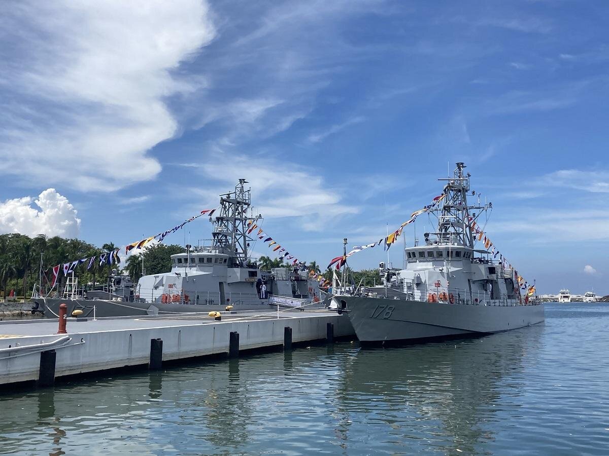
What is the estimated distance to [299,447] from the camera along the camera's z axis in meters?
11.5

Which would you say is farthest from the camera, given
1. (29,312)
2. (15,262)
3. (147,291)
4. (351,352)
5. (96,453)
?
(15,262)

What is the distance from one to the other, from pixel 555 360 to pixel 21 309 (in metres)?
54.8

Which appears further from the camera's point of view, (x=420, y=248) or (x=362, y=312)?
(x=420, y=248)

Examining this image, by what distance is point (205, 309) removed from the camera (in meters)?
39.6

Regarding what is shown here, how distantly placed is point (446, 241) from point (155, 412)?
103 feet

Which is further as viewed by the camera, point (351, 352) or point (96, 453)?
point (351, 352)

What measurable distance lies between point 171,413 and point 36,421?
333 centimetres

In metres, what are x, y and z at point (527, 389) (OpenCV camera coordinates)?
(7.79, 5.67, 18.20)

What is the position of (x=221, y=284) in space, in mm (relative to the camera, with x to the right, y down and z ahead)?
(-7042, 4773, 43938)

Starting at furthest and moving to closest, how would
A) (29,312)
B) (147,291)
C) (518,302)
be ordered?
(29,312)
(518,302)
(147,291)

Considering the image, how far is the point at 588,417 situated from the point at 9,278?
74479 millimetres

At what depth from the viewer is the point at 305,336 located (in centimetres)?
3180

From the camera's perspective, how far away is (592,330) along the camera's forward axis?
155 ft

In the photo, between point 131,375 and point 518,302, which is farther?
point 518,302

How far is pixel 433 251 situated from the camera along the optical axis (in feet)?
130

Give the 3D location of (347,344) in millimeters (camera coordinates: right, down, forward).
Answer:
(2788, 7483, 33469)

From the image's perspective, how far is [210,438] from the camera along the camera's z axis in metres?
12.1

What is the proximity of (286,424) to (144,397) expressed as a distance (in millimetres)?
5462

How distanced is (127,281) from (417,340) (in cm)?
2570

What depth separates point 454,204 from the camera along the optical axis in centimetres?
4512

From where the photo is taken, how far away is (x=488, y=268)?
40.9 meters

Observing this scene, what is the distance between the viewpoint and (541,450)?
1149cm
